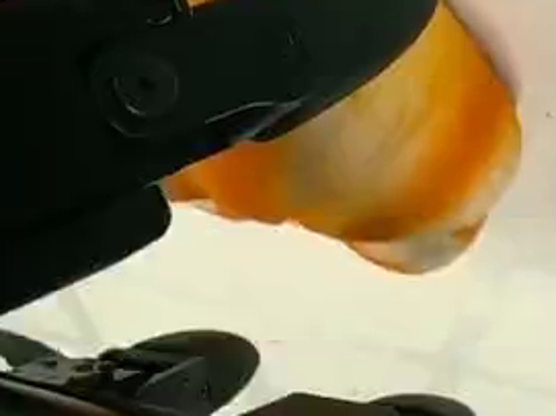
Relative to the camera, the spot at pixel 520,91 sits at a depth of 18.2 cm.
distance from the spot at pixel 548,140 to the spot at pixel 448,177 is roughly 3.8 cm
The depth gap between the spot at pixel 548,140 and the farther spot at pixel 425,298 is 7.7 cm.
The spot at pixel 339,357 lies at a distance from the spot at pixel 275,335 of about 2.8 cm.
